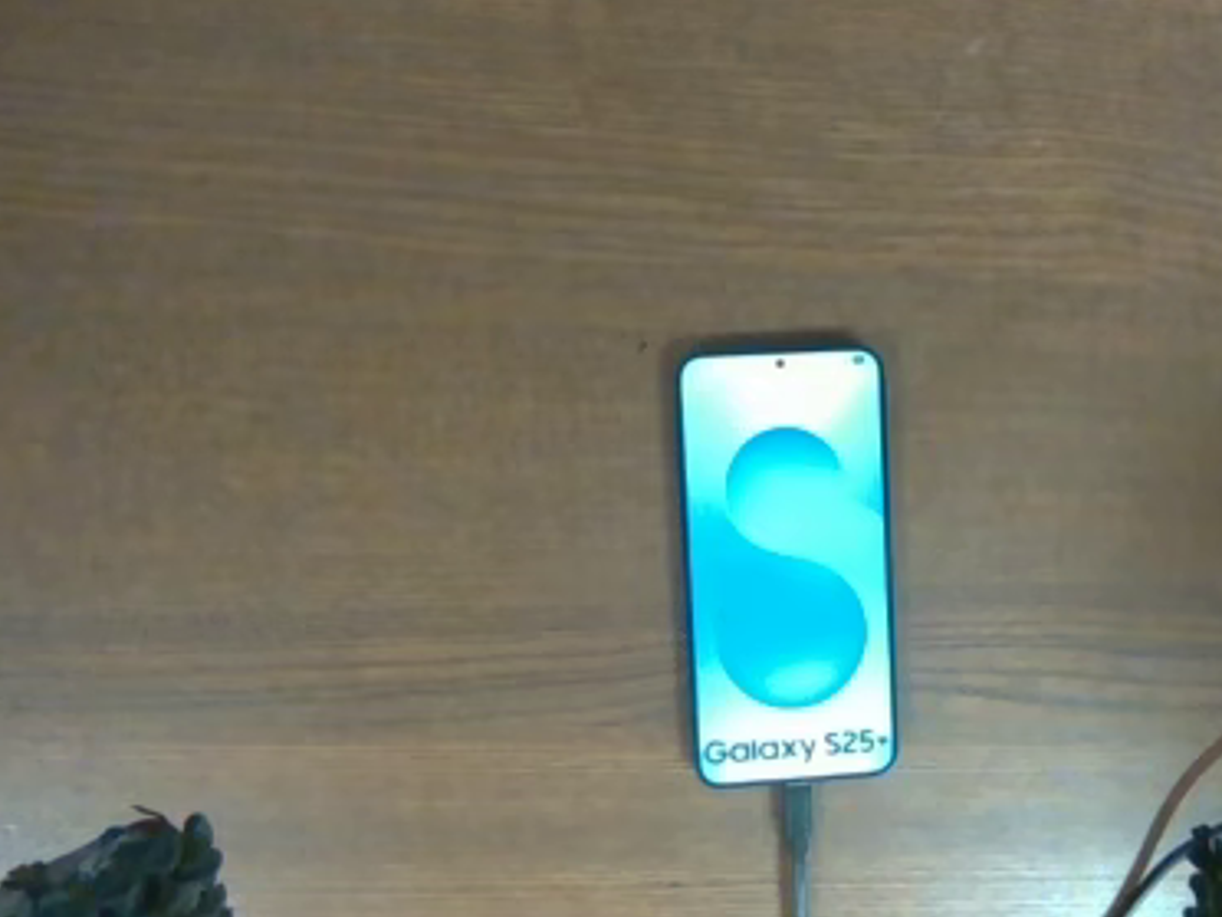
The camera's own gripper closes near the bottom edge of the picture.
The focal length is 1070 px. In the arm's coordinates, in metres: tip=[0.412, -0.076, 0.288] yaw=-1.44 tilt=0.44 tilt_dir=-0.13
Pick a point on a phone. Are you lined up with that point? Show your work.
Phone: at (786, 540)
Where the gripper would land: (627, 576)
Gap right in the picture ≈ 0.056 m
Gap up in the picture ≈ 0.014 m
Picture right, in the arm's axes = (cos(yaw), sin(yaw)) = (cos(-1.44), sin(-1.44)) = (0.130, -0.991)
Picture up, in the arm's axes = (-sin(yaw), cos(yaw)) = (0.991, 0.130)
Move = gap right × picture right + gap up × picture up = 0.056 × (0.130, -0.991) + 0.014 × (0.991, 0.130) = (0.021, -0.054) m
New position = tip + move = (0.412, -0.076) + (0.021, -0.054) = (0.433, -0.130) m
Length of the move = √(0.021² + (-0.054)²) = 0.058 m
Lined up (within 0.02 m)? 0.058 ≥ 0.02, so no
